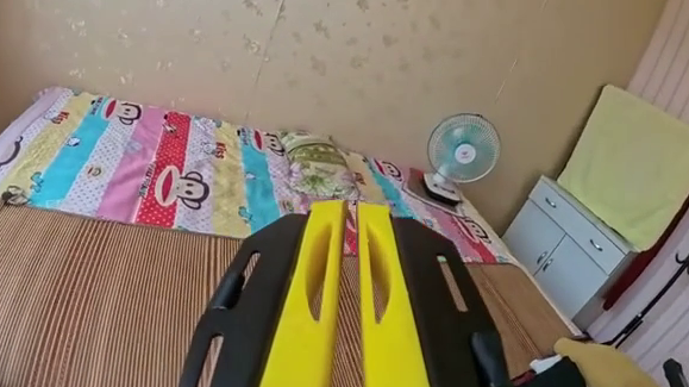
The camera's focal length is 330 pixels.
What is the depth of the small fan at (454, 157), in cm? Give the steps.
Physical size ≈ 36.7 cm
Edges: (432, 135), (477, 179)
Size in the image = √((477 − 432)² + (179 − 135)²) = 63 px
Depth = focal length × physical size ÷ size in the image = 330 × 36.7 ÷ 63 = 192.2 cm
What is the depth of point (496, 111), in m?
2.19
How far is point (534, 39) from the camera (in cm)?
193.9
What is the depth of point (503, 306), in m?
1.25
